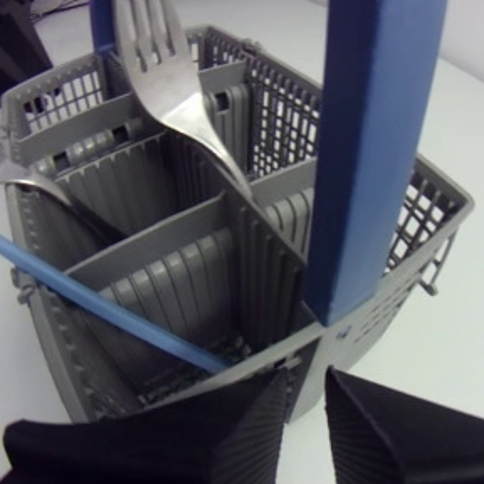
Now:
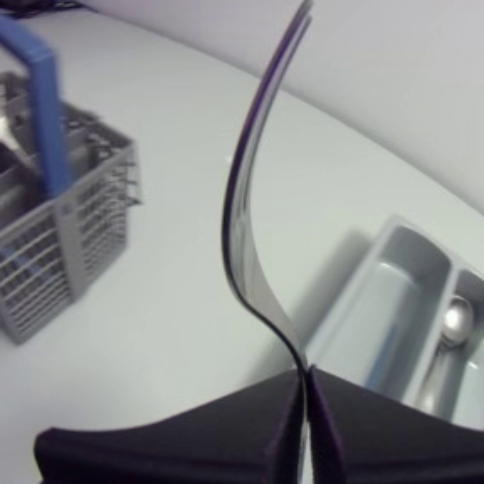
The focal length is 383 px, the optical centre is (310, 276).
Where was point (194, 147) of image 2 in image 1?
[444, 161]
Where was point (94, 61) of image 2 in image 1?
[287, 38]
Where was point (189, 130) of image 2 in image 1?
[431, 137]
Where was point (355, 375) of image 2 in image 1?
out of view
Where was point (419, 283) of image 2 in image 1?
out of view
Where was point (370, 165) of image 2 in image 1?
out of view
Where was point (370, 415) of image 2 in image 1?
on the gripper
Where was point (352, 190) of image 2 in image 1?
out of view
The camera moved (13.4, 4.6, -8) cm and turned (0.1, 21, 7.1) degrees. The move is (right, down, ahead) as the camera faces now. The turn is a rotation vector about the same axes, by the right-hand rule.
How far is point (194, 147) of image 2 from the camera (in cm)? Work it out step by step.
In image 1: (444, 161)
Lens distortion: too large to triangulate
Depth ≈ 45.6 cm
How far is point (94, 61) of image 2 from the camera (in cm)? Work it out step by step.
In image 1: (287, 38)
Lens distortion: too large to triangulate
Depth ≈ 52.9 cm
